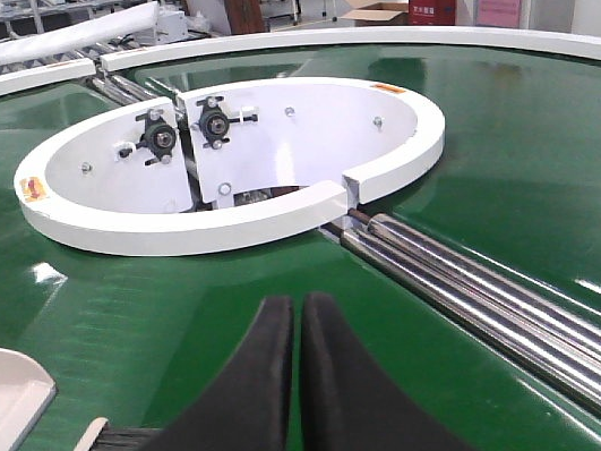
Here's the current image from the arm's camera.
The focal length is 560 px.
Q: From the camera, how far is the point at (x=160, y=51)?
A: approximately 1540 mm
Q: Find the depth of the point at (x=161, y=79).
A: approximately 1400 mm
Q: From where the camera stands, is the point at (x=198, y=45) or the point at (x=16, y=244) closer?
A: the point at (x=16, y=244)
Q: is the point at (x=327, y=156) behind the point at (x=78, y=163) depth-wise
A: yep
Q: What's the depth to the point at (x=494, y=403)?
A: approximately 411 mm
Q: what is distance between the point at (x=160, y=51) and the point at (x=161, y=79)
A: approximately 187 mm
